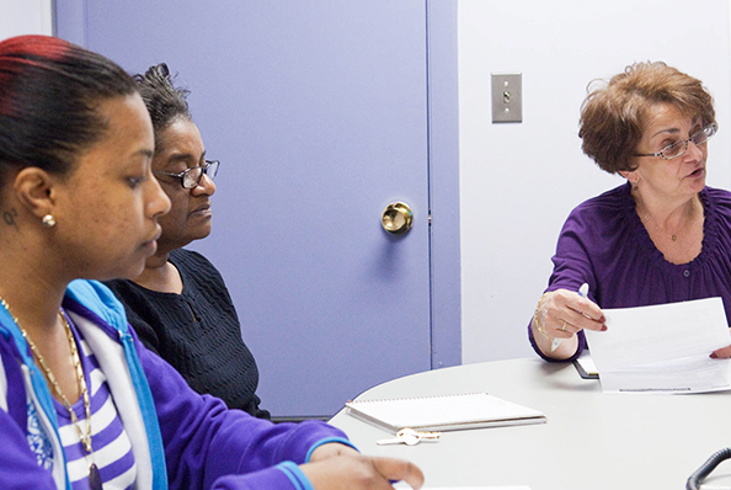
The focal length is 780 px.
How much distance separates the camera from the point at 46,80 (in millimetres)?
748

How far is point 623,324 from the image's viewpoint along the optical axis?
1.45m

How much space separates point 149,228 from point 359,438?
49 cm

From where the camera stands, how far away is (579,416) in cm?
124

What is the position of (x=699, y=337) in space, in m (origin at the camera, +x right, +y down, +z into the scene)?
(0.62, 0.17, 1.44)

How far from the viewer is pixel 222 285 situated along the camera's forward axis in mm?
1618

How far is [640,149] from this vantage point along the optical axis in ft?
6.27

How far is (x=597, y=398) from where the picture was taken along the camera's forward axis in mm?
1360

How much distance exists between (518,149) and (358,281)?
0.67 meters

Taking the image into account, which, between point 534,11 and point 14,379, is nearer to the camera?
point 14,379

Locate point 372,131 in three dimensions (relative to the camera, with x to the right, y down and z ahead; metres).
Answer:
(0.02, -0.36, 2.51)

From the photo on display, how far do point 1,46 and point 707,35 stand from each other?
91.5 inches

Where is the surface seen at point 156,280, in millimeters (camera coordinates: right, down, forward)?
(-382, 64, 1420)

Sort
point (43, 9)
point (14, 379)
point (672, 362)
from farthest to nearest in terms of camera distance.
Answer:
point (43, 9)
point (672, 362)
point (14, 379)

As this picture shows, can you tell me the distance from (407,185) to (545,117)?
1.63 feet

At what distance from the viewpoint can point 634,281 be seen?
6.14 ft

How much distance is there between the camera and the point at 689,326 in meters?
1.44

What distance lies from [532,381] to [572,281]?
0.35m

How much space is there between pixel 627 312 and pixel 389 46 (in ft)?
4.44

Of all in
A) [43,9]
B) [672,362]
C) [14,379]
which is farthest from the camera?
[43,9]

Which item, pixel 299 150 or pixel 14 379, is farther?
pixel 299 150

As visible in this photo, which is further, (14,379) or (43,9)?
(43,9)

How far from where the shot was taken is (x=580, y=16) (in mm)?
2527
